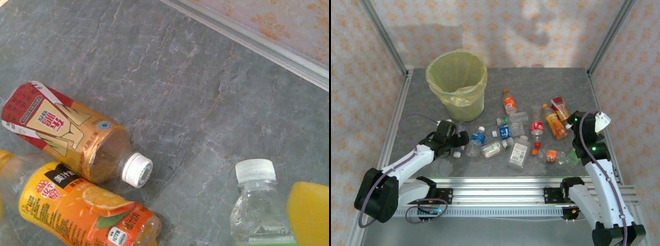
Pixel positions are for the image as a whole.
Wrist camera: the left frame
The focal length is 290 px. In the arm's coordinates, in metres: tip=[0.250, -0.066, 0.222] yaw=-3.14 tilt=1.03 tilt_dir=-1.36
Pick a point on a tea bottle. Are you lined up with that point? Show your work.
Tea bottle: pixel (66, 136)
Spot straight below the gripper: (218, 236)
Offset right in the image ~ -0.130 m
Offset up in the image ~ 0.087 m
Image right, in the arm's axes = (cos(yaw), sin(yaw)) = (cos(-3.14), sin(-3.14)) = (-1.000, -0.002)
Image up, in the arm's axes = (-sin(yaw), cos(yaw)) = (0.002, -1.000)
Move = offset right * image right + offset up * image up = -0.130 * (-1.000, -0.002) + 0.087 * (0.002, -1.000) = (0.130, -0.087) m
Target = tip + move = (0.250, -0.066) + (0.130, -0.087) = (0.380, -0.153) m
Distance to move = sqrt(0.130**2 + (-0.087)**2) = 0.156 m
Lined up (within 0.02 m)? 0.156 >= 0.02, so no
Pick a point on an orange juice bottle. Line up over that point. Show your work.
Orange juice bottle: pixel (81, 210)
Spot straight below the gripper: (218, 236)
Offset right in the image ~ -0.107 m
Offset up in the image ~ 0.018 m
Image right, in the arm's axes = (cos(yaw), sin(yaw)) = (cos(-3.14), sin(-3.14)) = (-1.000, -0.002)
Image up, in the arm's axes = (-sin(yaw), cos(yaw)) = (0.002, -1.000)
Move = offset right * image right + offset up * image up = -0.107 * (-1.000, -0.002) + 0.018 * (0.002, -1.000) = (0.107, -0.018) m
Target = tip + move = (0.250, -0.066) + (0.107, -0.018) = (0.357, -0.084) m
Distance to move = sqrt(0.107**2 + (-0.018)**2) = 0.109 m
Already lined up (within 0.02 m)? 0.109 >= 0.02, so no
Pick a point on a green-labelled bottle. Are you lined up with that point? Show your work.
Green-labelled bottle: pixel (259, 214)
Spot straight below the gripper: (218, 236)
Offset right in the image ~ 0.038 m
Offset up in the image ~ 0.012 m
Image right, in the arm's axes = (cos(yaw), sin(yaw)) = (cos(-3.14), sin(-3.14)) = (-1.000, -0.002)
Image up, in the arm's axes = (-sin(yaw), cos(yaw)) = (0.002, -1.000)
Move = offset right * image right + offset up * image up = 0.038 * (-1.000, -0.002) + 0.012 * (0.002, -1.000) = (-0.038, -0.012) m
Target = tip + move = (0.250, -0.066) + (-0.038, -0.012) = (0.212, -0.078) m
Distance to move = sqrt((-0.038)**2 + (-0.012)**2) = 0.040 m
Lined up (within 0.02 m)? 0.040 >= 0.02, so no
